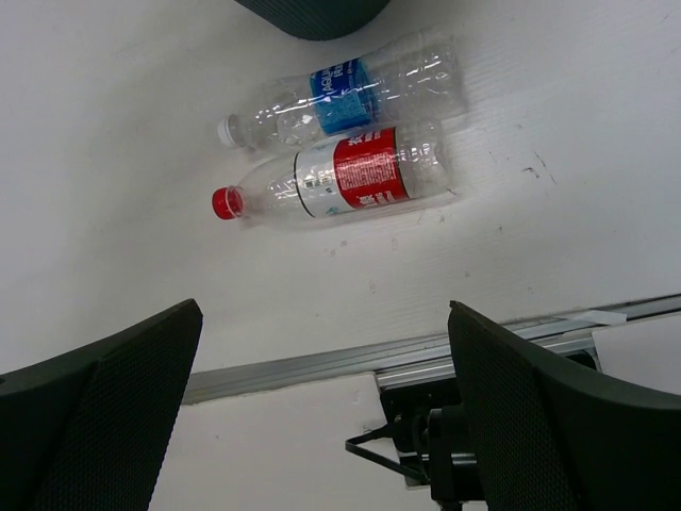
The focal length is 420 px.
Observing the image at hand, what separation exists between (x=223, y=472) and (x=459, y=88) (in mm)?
492

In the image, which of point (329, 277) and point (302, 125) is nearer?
point (302, 125)

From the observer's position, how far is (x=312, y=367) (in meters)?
0.448

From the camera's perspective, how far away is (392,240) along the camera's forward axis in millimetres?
401

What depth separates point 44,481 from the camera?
0.073 m

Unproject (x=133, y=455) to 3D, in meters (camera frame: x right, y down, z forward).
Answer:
(-0.052, 0.048, 0.103)

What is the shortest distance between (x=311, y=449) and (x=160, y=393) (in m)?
0.382

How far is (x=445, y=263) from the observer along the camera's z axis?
38.9cm

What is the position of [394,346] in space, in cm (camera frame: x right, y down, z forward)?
(5.3, 8.5, 41.7)

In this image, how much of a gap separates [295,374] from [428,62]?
33.0cm

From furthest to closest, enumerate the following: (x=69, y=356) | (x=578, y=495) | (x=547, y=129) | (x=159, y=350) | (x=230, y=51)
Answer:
(x=230, y=51) > (x=547, y=129) > (x=159, y=350) > (x=69, y=356) > (x=578, y=495)

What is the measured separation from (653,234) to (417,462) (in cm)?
30.0

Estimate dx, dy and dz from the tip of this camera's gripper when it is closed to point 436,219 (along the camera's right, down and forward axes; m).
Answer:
(0.095, -0.055, 0.236)

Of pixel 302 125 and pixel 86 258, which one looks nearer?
pixel 302 125

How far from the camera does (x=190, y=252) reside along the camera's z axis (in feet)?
1.555

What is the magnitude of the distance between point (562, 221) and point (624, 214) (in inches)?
1.81

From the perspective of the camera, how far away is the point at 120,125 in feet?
1.577

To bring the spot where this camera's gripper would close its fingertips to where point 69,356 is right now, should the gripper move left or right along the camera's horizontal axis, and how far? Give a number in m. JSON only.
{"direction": "left", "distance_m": 0.056}

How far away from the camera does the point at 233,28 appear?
1.378 ft

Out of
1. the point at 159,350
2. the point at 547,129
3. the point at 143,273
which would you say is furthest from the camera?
the point at 143,273

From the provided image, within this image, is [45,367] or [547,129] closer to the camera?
[45,367]

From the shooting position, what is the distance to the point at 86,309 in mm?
539

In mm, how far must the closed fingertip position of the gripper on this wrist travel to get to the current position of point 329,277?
276

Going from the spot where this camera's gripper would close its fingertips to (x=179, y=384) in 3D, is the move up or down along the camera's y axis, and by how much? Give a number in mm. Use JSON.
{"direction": "down", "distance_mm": 22}

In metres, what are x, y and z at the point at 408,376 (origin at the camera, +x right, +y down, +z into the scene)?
(0.068, 0.115, 0.418)

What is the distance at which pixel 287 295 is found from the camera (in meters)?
0.443

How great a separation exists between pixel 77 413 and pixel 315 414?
394mm
